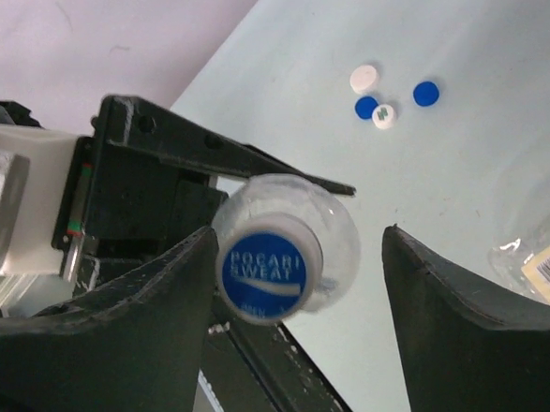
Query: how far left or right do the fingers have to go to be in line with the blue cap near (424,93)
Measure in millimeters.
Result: right by 155
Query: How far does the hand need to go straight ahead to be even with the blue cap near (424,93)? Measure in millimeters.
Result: 325
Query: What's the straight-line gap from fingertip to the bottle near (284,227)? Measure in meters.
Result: 0.034
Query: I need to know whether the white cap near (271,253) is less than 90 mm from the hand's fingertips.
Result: Yes.
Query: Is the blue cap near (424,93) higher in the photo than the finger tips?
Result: Yes.
